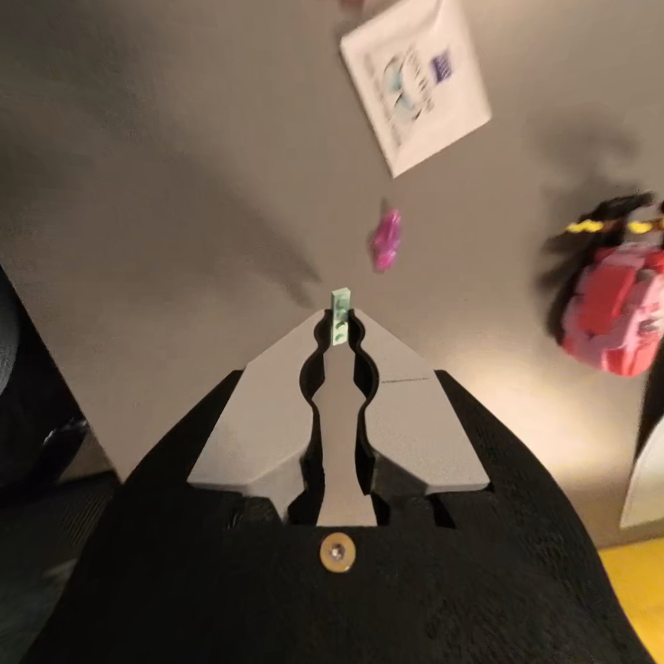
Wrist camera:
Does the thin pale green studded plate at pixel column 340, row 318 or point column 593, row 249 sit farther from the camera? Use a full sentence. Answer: Checking the thin pale green studded plate at pixel column 340, row 318 against point column 593, row 249, the farther from the camera turns out to be point column 593, row 249.
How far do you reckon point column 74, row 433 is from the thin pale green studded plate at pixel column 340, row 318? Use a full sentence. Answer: The 3D distance between point column 74, row 433 and the thin pale green studded plate at pixel column 340, row 318 comes to 0.328 m.
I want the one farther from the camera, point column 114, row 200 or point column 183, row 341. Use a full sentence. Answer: Checking point column 114, row 200 against point column 183, row 341, the farther from the camera turns out to be point column 183, row 341.
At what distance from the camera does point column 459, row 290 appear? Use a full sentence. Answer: Relative to the camera, point column 459, row 290 sits at a depth of 0.171 m.
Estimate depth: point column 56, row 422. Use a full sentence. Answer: Point column 56, row 422 appears at a camera distance of 0.296 m.
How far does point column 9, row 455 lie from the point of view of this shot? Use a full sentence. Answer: Seen from the camera, point column 9, row 455 lies at a depth of 0.281 m.
